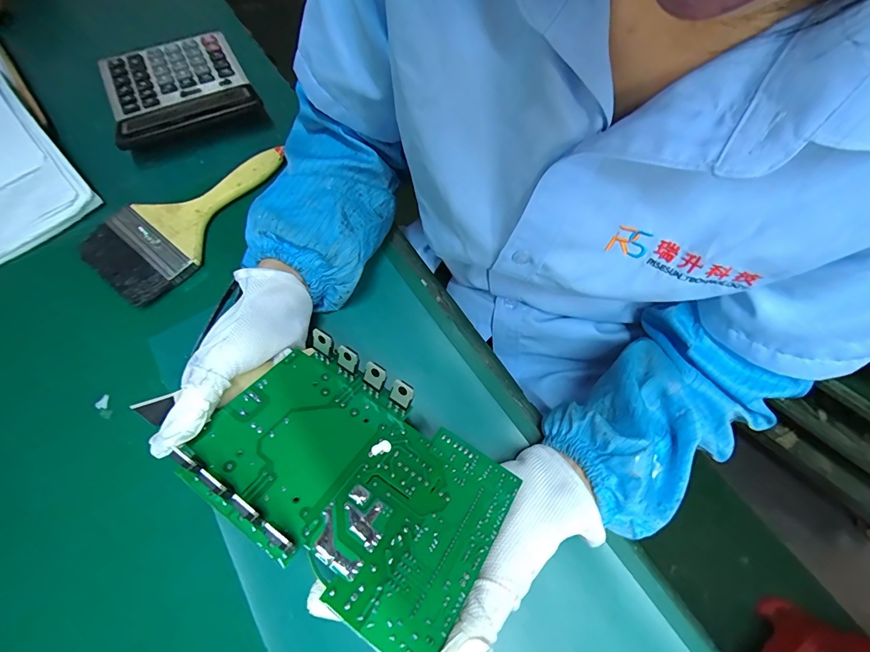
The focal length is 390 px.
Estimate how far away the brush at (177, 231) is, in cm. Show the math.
Opposite edges: (105, 281), (282, 146)
Actual size across the line of sight ~ 21.4 cm
Size in the image = sqrt((282 - 105)**2 + (281 - 146)**2) = 223 px
Distance = focal length * actual size / size in the image = 390 * 21.4 / 223 = 37.4 cm
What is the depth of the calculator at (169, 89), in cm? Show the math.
Opposite edges: (109, 105), (244, 72)
Actual size across the line of sight ~ 15.3 cm
Size in the image = sqrt((244 - 109)**2 + (105 - 72)**2) = 139 px
Distance = focal length * actual size / size in the image = 390 * 15.3 / 139 = 42.9 cm
